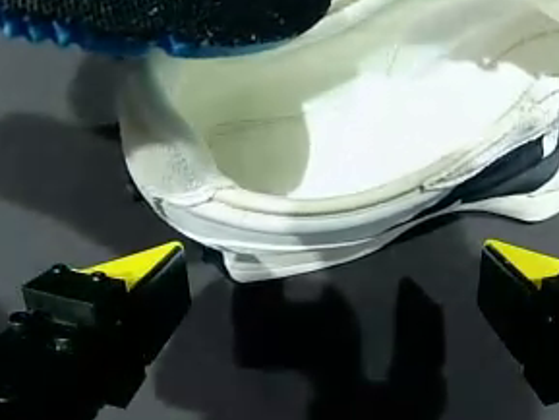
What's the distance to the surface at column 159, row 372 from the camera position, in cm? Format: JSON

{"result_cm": 19.7}

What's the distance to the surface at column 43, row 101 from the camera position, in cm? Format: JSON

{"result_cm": 24.1}

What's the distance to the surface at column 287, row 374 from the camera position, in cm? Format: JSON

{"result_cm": 19.0}

